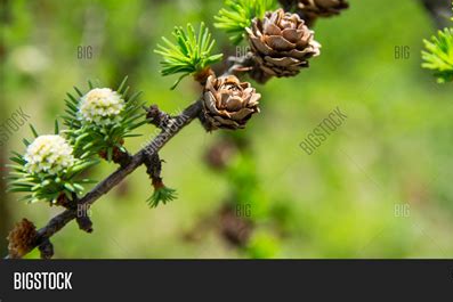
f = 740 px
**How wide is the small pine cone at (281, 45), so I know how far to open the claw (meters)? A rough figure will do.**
0.02 m

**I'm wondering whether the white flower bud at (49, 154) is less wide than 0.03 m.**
yes

